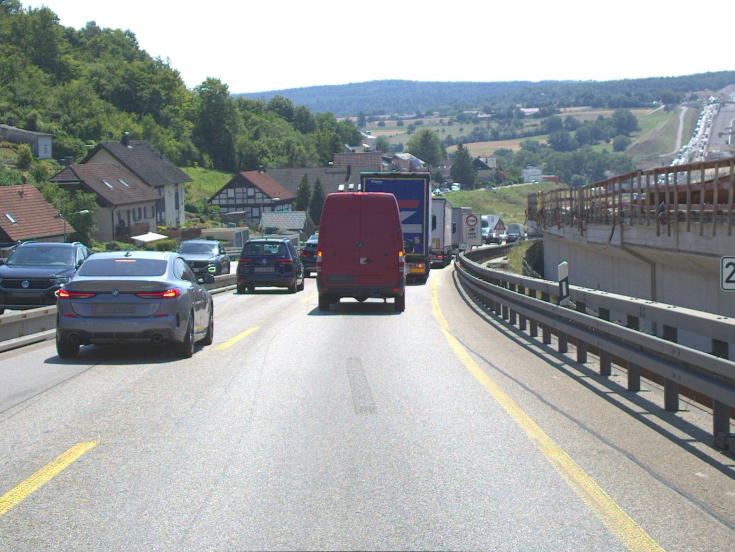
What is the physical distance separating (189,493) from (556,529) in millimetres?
2388

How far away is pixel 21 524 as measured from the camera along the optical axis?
28.3 feet

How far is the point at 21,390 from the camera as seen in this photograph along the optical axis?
1637 cm

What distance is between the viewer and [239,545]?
26.5 ft

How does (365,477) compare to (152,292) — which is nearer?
(365,477)

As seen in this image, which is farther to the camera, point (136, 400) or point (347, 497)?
point (136, 400)

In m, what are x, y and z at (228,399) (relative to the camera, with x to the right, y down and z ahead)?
(-1.36, 1.21, 15.43)

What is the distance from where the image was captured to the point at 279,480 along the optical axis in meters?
10.3

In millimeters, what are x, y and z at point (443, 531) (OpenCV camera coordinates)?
(404, 1357, 8424)

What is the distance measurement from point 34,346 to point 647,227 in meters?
31.5

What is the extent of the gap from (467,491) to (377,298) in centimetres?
2563

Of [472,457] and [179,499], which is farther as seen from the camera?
[472,457]

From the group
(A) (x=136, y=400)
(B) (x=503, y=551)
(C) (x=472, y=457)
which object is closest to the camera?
(B) (x=503, y=551)

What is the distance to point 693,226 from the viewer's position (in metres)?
43.5

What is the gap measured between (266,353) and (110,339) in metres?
2.66

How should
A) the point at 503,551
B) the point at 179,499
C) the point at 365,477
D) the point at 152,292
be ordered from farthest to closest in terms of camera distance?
the point at 152,292
the point at 365,477
the point at 179,499
the point at 503,551

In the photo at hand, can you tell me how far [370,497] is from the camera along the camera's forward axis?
9529 millimetres

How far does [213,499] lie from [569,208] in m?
68.1

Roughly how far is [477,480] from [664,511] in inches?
60.9

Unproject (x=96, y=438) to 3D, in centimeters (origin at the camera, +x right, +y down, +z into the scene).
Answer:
(-214, 127, 1239)

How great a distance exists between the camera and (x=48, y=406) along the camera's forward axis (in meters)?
14.7

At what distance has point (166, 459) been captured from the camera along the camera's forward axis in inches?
435

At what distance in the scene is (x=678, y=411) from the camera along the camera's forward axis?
574 inches
